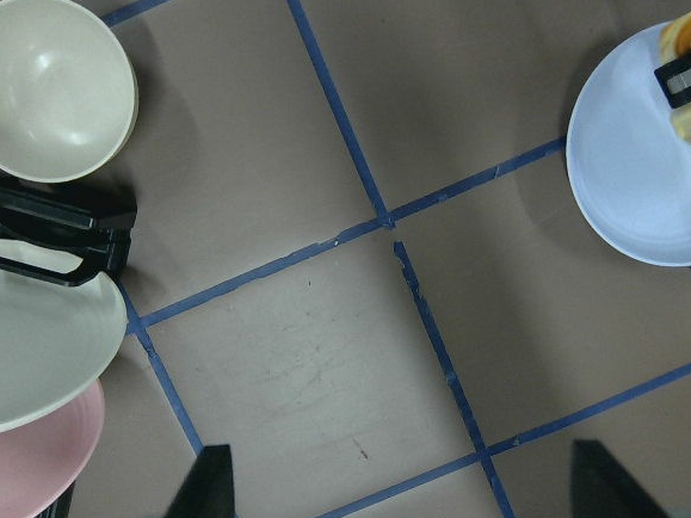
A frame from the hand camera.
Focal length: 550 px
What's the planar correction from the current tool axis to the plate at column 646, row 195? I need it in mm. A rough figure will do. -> 240 millimetres right / 75 millimetres up.
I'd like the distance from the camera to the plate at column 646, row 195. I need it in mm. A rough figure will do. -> Around 484 millimetres.
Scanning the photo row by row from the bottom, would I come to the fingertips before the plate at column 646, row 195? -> Yes.
